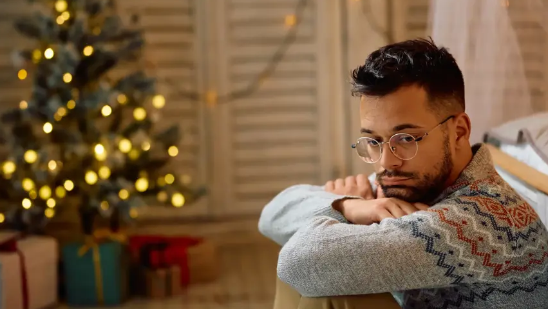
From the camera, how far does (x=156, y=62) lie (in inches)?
128

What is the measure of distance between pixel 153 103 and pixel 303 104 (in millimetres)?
769

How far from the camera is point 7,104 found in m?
3.19

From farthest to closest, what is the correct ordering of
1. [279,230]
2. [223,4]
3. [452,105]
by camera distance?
1. [223,4]
2. [279,230]
3. [452,105]

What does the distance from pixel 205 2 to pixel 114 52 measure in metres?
0.64

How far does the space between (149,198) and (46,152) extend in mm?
458

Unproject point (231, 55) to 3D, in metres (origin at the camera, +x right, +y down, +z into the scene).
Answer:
(-0.21, -0.48, 3.28)

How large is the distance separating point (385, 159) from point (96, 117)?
1.74 meters

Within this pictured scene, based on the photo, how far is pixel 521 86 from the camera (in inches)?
82.0

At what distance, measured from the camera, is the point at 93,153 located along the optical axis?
2722 mm

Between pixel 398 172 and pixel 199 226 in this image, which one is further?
pixel 199 226

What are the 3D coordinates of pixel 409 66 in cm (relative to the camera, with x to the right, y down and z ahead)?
(26, -17, 129)

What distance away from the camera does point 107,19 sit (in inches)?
109

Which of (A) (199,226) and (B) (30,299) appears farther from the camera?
(A) (199,226)

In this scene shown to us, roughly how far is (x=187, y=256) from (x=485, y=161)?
5.84ft

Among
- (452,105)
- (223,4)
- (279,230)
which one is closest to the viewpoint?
(452,105)

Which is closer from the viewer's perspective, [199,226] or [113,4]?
[113,4]

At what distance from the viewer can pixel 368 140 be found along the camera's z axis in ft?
4.39

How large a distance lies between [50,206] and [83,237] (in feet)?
0.78

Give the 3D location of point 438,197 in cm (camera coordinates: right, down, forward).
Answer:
(33, 8, 134)

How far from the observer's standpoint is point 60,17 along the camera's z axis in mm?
2704

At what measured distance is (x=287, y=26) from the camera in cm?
328

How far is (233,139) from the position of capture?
3.35 metres
